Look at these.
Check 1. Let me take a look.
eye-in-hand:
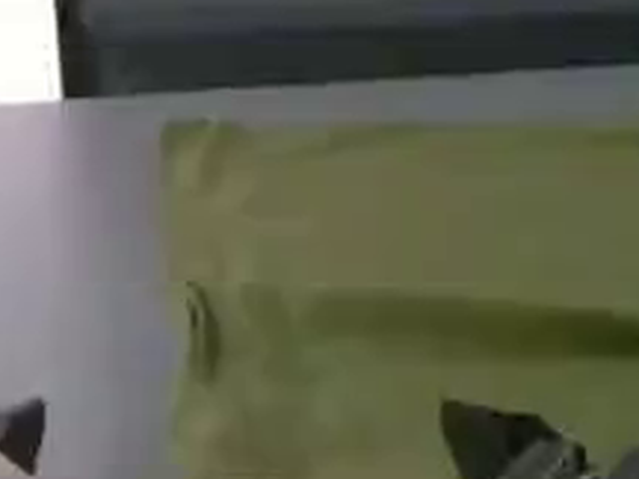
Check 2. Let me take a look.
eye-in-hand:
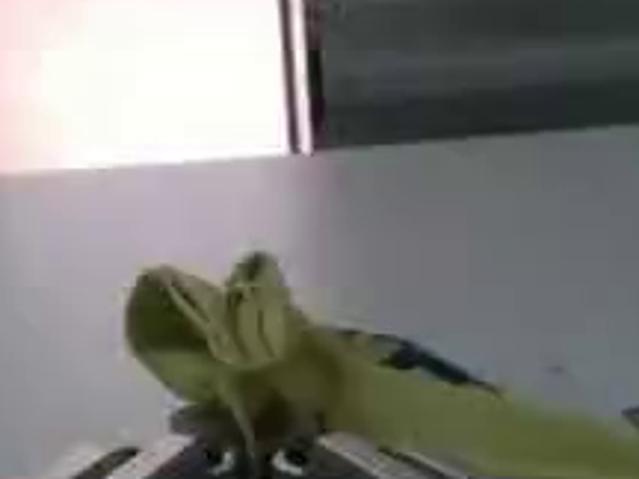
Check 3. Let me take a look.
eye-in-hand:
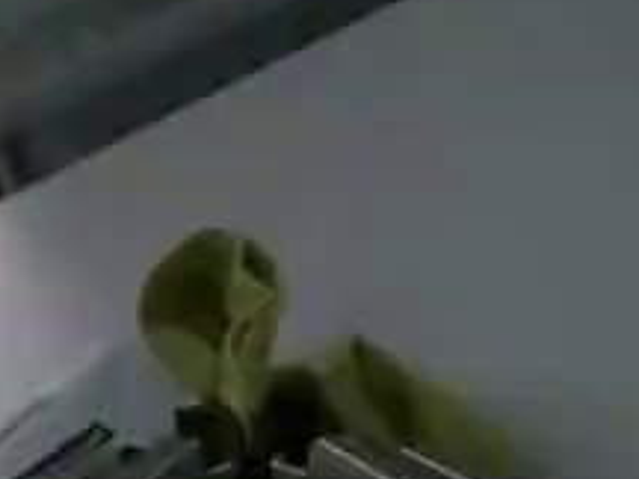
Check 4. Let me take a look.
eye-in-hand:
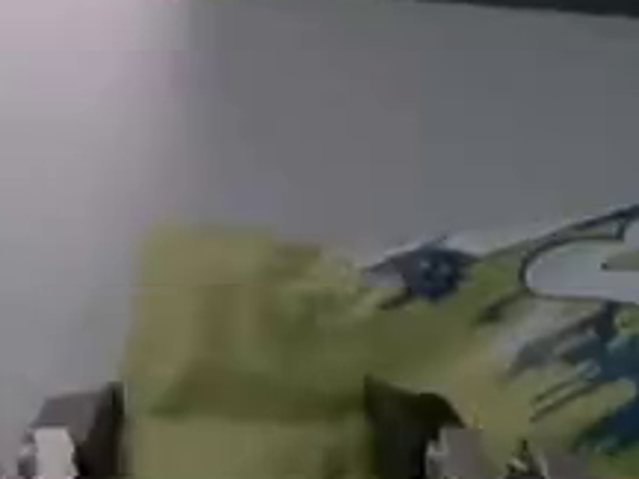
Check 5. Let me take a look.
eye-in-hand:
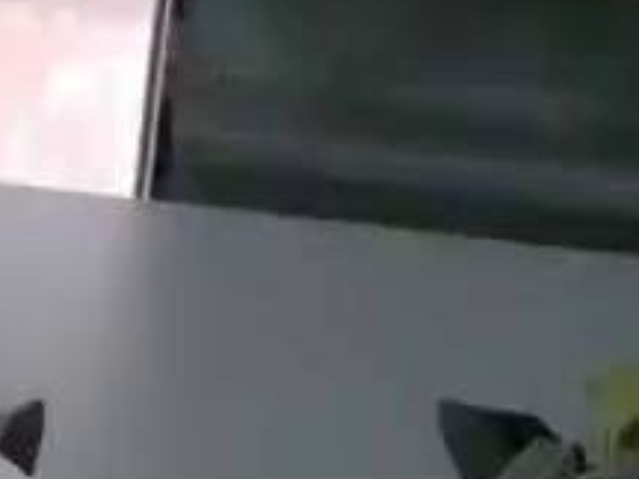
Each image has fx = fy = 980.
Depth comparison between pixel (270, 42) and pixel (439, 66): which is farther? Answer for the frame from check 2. pixel (270, 42)
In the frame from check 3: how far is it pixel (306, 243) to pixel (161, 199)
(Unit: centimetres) 12.4
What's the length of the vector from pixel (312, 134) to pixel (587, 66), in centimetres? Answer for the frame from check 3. 13.3
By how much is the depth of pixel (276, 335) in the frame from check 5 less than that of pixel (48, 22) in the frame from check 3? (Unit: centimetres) 85.4
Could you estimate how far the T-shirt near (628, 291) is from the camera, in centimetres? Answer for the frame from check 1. 35.3
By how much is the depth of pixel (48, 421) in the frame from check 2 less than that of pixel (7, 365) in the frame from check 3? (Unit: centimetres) 5.5
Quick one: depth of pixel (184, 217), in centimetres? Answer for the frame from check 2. 53.7
